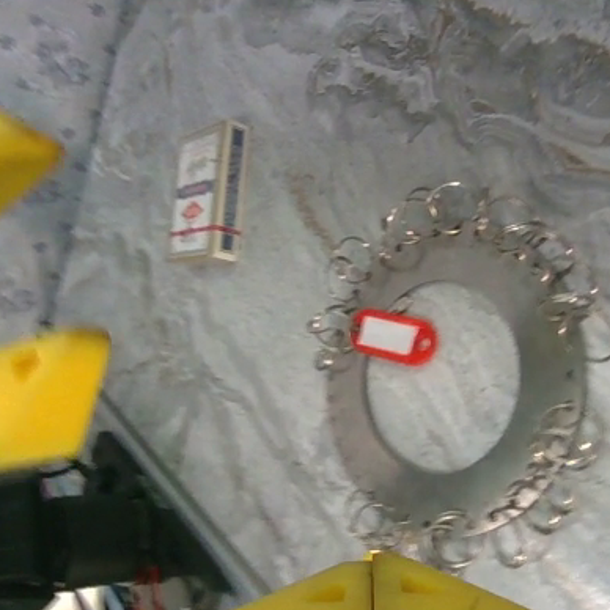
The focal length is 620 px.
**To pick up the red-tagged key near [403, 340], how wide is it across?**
About 0.8 in.

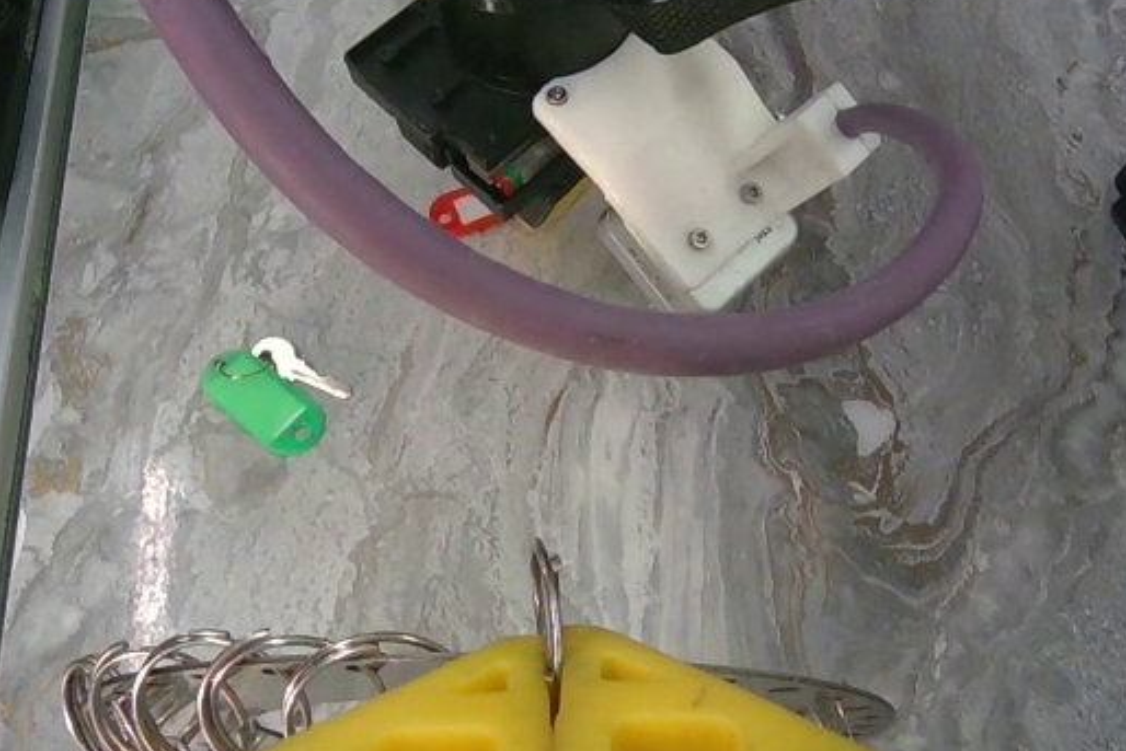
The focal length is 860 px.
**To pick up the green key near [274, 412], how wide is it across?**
About 0.8 in.

